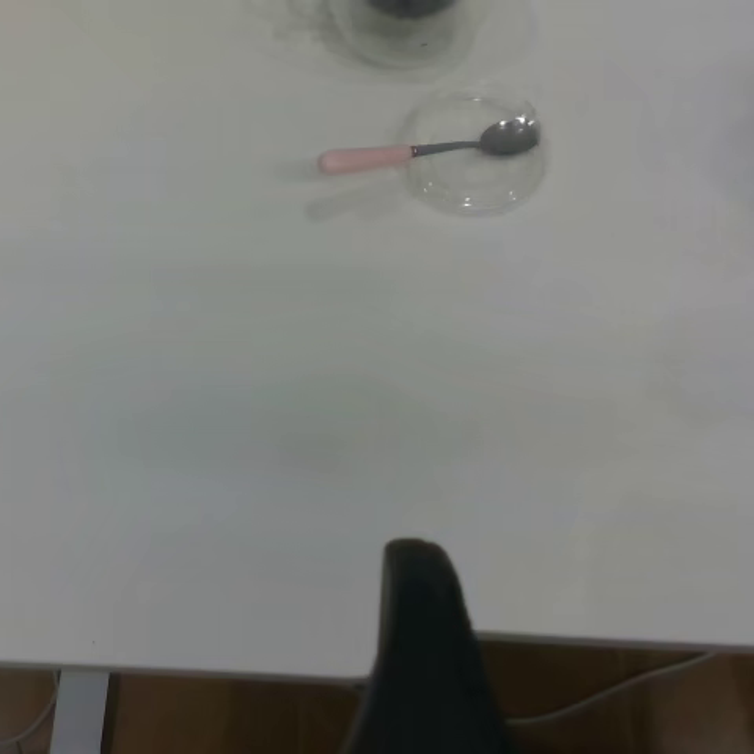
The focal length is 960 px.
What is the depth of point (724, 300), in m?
0.533
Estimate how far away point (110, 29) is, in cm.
62.2
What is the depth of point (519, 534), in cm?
47.7
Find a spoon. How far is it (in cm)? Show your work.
Pixel: (508, 137)
Edge pixels: (322, 171), (538, 132)
Size in the image = √((538 − 322)² + (171 − 132)²) = 219 px
Actual size ≈ 13.4 cm
Distance from the camera = focal length × actual size ÷ size in the image = 960 × 13.4 ÷ 219 = 58.7 cm
